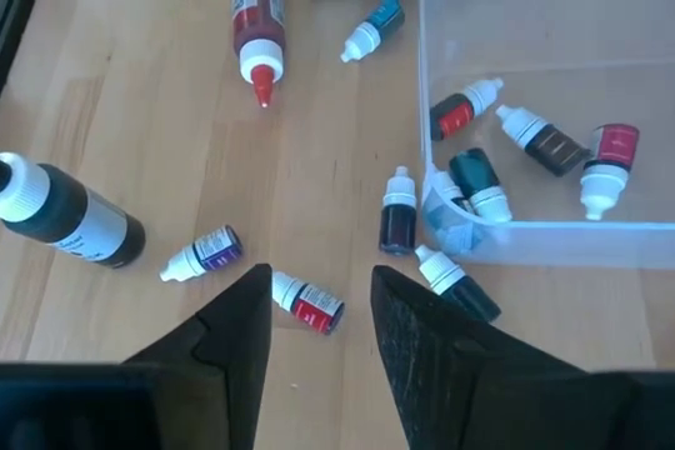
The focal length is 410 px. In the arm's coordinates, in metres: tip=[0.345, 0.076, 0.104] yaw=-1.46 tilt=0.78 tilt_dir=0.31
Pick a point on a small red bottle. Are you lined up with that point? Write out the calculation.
Small red bottle: at (258, 55)
Going straight down, the gripper lands at: (346, 344)
Gap right in the picture ≈ -0.043 m
Gap up in the picture ≈ 0.167 m
Picture right, in the arm's axes = (cos(yaw), sin(yaw)) = (cos(-1.46), sin(-1.46)) = (0.111, -0.994)
Picture up, in the arm's axes = (-sin(yaw), cos(yaw)) = (0.994, 0.111)
Move = gap right × picture right + gap up × picture up = -0.043 × (0.111, -0.994) + 0.167 × (0.994, 0.111) = (0.161, 0.061) m
Target = tip + move = (0.345, 0.076) + (0.161, 0.061) = (0.506, 0.137) m
Length of the move = √(0.161² + 0.061²) = 0.172 m
Lined up (within 0.02 m)? 0.172 ≥ 0.02, so no
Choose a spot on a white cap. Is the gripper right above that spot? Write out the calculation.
White cap: at (14, 205)
Going straight down, the gripper lands at: (346, 344)
Gap right in the picture ≈ -0.129 m
Gap up in the picture ≈ 0.047 m
Picture right, in the arm's axes = (cos(yaw), sin(yaw)) = (cos(-1.46), sin(-1.46)) = (0.111, -0.994)
Picture up, in the arm's axes = (-sin(yaw), cos(yaw)) = (0.994, 0.111)
Move = gap right × picture right + gap up × picture up = -0.129 × (0.111, -0.994) + 0.047 × (0.994, 0.111) = (0.032, 0.133) m
Target = tip + move = (0.345, 0.076) + (0.032, 0.133) = (0.377, 0.209) m
Length of the move = √(0.032² + 0.133²) = 0.137 m
Lined up (within 0.02 m)? 0.137 ≥ 0.02, so no
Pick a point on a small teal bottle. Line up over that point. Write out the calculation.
Small teal bottle: at (383, 20)
Going straight down, the gripper lands at: (346, 344)
Gap right in the picture ≈ 0.035 m
Gap up in the picture ≈ 0.192 m
Picture right, in the arm's axes = (cos(yaw), sin(yaw)) = (cos(-1.46), sin(-1.46)) = (0.111, -0.994)
Picture up, in the arm's axes = (-sin(yaw), cos(yaw)) = (0.994, 0.111)
Move = gap right × picture right + gap up × picture up = 0.035 × (0.111, -0.994) + 0.192 × (0.994, 0.111) = (0.195, -0.013) m
Target = tip + move = (0.345, 0.076) + (0.195, -0.013) = (0.540, 0.063) m
Length of the move = √(0.195² + (-0.013)²) = 0.195 m
Lined up before the move (within 0.02 m)? 0.195 ≥ 0.02, so no
